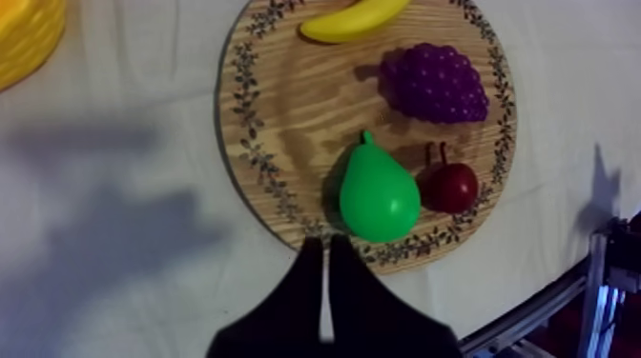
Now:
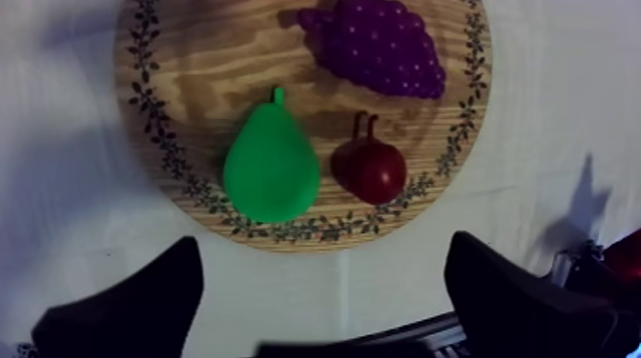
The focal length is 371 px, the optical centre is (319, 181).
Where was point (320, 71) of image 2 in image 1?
[394, 114]
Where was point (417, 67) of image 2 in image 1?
[471, 95]
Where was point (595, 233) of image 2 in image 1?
[617, 210]
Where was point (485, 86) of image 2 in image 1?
[513, 104]
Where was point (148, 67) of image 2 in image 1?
[254, 124]
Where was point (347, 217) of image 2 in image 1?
[434, 232]
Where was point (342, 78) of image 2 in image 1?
[411, 117]
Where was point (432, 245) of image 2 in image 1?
[498, 245]
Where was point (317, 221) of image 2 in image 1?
[411, 240]
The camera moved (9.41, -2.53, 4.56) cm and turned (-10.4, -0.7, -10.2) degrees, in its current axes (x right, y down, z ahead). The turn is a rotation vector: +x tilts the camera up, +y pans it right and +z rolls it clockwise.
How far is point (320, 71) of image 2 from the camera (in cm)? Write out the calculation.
In image 1: (394, 114)
Lens distortion: small
Corrected for the turn = (394, 114) rotated by (10.4, 0.7, 10.2) degrees = (420, 57)
Parallax in x = 420 − 320 = 100 px
Pixels from centre = 420 − 319 = 101 px
Depth = (focal length × move right − pixels from centre × move ahead) / parallax = (371 × 9.41 − 101 × 4.56) / 100 = (3491.11 − 460.56) / 100 = 3030.55 / 100 = 30.3 cm
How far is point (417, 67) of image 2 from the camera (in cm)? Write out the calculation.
In image 1: (471, 95)
Lens distortion: too large to triangulate
Depth by eye ≈ 26.5 cm
